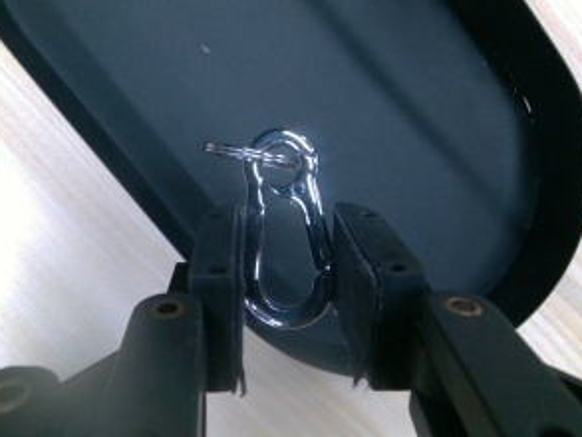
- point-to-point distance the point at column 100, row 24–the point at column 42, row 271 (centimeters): 11.2
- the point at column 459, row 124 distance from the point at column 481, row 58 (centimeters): 2.8
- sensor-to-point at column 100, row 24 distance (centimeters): 17.8
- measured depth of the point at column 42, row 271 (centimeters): 18.5
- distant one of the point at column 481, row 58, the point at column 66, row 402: point at column 481, row 58
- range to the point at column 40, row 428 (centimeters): 5.1
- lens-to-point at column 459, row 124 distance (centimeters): 19.3
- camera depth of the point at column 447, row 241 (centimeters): 19.9
